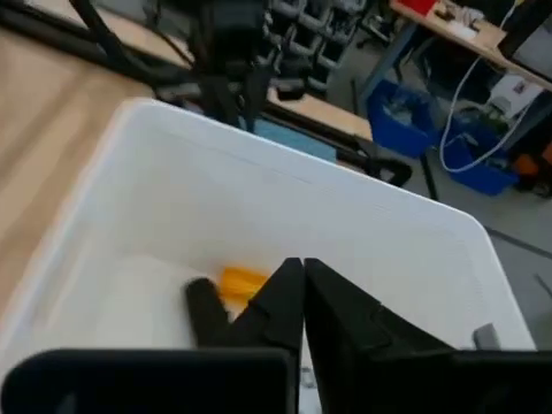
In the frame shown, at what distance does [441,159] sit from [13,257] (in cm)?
257.9

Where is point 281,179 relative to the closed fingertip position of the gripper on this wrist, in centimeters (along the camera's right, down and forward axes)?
(-0.2, -4.4, 23.4)

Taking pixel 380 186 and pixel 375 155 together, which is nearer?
pixel 380 186

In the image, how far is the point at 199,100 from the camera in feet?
1.368

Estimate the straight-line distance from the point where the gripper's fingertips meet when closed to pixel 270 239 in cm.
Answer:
29.5

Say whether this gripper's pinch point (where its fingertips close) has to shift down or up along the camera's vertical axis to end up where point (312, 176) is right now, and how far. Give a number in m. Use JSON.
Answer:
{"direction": "up", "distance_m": 0.047}

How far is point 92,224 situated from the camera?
0.281 m

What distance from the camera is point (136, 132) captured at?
0.992 feet

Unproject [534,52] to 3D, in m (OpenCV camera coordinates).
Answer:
(1.425, -0.854, 2.086)

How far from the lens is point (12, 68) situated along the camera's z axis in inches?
21.63

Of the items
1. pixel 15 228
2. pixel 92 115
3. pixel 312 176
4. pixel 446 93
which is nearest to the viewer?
pixel 312 176

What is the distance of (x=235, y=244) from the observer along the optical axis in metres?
0.414

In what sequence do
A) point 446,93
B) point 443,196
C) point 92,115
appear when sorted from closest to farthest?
point 92,115 → point 443,196 → point 446,93

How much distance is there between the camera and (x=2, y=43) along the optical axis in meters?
0.573

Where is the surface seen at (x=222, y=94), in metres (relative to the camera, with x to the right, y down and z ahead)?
(-0.057, -0.119, 0.392)

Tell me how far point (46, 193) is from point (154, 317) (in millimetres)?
210

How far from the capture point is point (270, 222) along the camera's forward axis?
1.258 feet

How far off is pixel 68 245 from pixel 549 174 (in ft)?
10.439

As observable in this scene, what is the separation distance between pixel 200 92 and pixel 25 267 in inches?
10.58

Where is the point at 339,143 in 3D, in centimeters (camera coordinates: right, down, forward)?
(12.9, -13.0, 76.4)

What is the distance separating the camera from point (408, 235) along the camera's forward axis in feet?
1.267

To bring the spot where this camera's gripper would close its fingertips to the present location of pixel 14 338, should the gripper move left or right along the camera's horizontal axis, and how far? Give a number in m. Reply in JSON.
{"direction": "left", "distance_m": 0.142}

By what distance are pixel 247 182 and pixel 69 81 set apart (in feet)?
1.388

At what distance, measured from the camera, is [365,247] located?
0.402 meters

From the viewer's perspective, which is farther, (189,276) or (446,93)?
(446,93)

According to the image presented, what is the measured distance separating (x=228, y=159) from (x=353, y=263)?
0.191 meters

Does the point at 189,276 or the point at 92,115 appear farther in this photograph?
the point at 92,115
